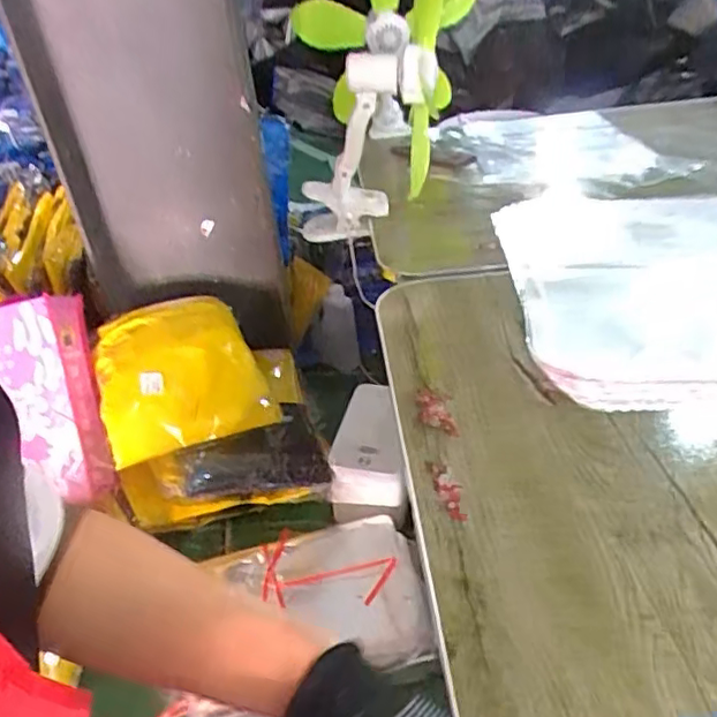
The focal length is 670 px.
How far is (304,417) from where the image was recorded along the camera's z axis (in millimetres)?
1062

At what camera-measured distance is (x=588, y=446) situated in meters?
0.583

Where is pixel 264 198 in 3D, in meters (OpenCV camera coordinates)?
(-0.145, -0.246, 1.027)

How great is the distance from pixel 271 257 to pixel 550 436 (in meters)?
0.631

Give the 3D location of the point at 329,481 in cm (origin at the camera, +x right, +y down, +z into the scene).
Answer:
(-4.5, 18.7, 101.6)

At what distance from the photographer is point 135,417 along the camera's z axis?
92.6 centimetres

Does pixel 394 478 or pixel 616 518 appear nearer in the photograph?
pixel 616 518

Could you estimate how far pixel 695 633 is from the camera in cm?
44.2

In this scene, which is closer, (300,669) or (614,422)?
(300,669)

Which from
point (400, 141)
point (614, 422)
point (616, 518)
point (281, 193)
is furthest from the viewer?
point (400, 141)

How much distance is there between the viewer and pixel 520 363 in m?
0.673

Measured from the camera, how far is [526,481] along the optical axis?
1.882 ft

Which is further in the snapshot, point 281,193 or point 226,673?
point 281,193

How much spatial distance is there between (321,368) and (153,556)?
3.164ft

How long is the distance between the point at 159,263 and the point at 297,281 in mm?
295

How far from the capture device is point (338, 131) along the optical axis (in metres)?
1.923

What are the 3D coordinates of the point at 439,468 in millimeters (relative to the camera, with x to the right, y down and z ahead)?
(69, 94, 568)

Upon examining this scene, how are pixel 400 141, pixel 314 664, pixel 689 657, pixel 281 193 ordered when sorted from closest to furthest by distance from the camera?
pixel 314 664 → pixel 689 657 → pixel 281 193 → pixel 400 141

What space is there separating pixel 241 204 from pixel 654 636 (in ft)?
2.708

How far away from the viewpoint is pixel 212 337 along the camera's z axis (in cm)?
101.7

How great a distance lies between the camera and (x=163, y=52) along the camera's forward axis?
0.871 m

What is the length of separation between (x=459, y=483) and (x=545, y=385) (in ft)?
0.507

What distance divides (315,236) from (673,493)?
64.0cm
